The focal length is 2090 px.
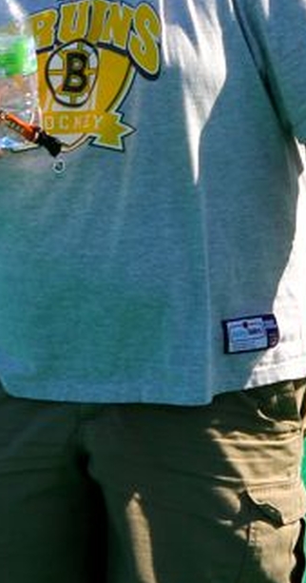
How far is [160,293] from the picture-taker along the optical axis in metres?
3.03

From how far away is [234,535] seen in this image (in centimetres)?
304

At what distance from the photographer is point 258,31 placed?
3.00 m

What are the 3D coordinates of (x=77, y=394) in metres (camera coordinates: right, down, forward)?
(-0.11, 0.15, 3.07)

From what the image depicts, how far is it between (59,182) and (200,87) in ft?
0.81

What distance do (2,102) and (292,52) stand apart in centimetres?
42

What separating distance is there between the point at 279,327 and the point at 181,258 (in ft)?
0.65

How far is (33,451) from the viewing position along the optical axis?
309 cm

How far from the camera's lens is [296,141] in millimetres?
3117

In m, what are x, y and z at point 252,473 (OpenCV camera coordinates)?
(0.15, 0.27, 3.07)

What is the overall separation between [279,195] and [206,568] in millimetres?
556

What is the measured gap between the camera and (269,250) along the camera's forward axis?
121 inches

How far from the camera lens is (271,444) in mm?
3115

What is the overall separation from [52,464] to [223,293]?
36 cm

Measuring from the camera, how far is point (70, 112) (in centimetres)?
303

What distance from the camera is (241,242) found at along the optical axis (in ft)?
10.0

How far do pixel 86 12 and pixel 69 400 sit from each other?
1.86ft

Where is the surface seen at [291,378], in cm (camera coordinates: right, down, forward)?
(21, 13, 312)
